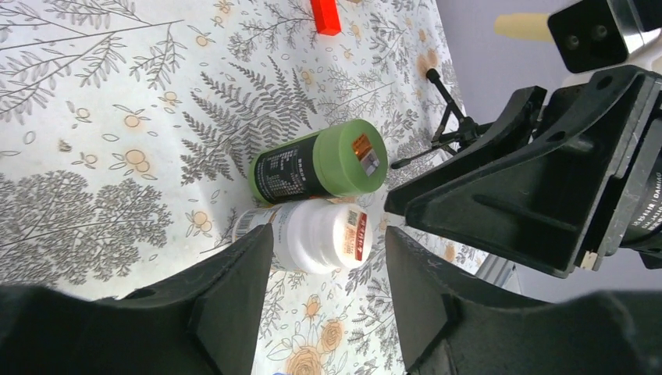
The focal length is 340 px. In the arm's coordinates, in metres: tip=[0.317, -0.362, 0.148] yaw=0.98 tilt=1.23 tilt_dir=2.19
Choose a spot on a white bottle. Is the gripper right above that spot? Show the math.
White bottle: pixel (322, 230)
Going straight down, the gripper lands at: (197, 243)
Gap right in the picture ≈ 0.030 m
Gap up in the picture ≈ 0.006 m
Picture right, in the arm's axes = (cos(yaw), sin(yaw)) = (cos(0.98), sin(0.98)) = (0.557, 0.830)
Picture up, in the arm's axes = (-sin(yaw), cos(yaw)) = (-0.830, 0.557)
Move = gap right · picture right + gap up · picture up = 0.030 · (0.557, 0.830) + 0.006 · (-0.830, 0.557) = (0.012, 0.028) m
New position = tip + move = (0.317, -0.362) + (0.012, 0.028) = (0.329, -0.334) m
Length of the move = √(0.012² + 0.028²) = 0.030 m
Lined up (within 0.02 m)? 0.030 ≥ 0.02, so no
